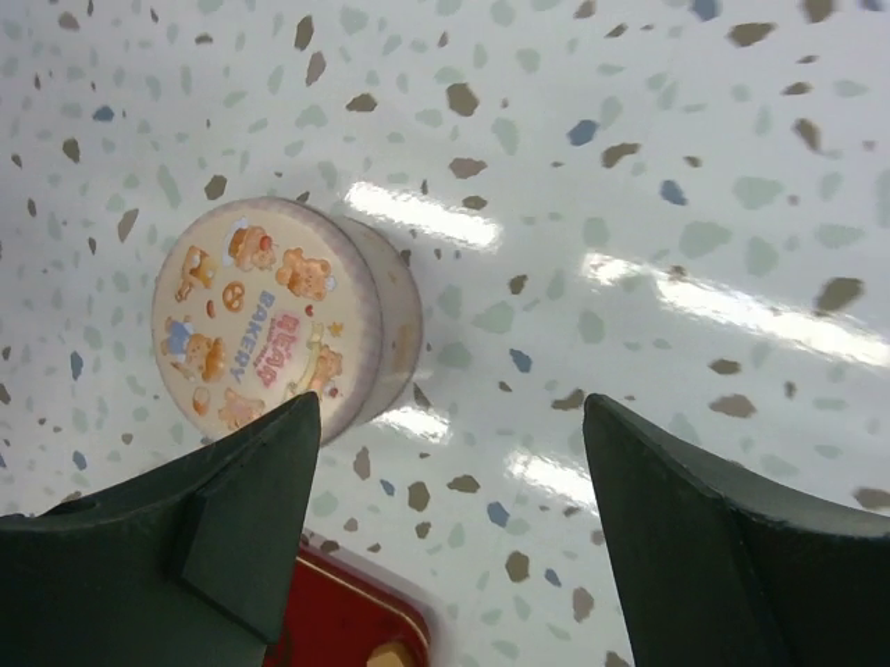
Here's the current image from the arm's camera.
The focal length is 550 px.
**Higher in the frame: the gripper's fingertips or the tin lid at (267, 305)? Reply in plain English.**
The tin lid at (267, 305) is higher in the frame.

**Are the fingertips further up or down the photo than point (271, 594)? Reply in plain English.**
The fingertips are further up in the photo.

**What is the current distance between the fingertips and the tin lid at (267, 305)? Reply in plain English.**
Around 15.6 centimetres to the tin lid at (267, 305).

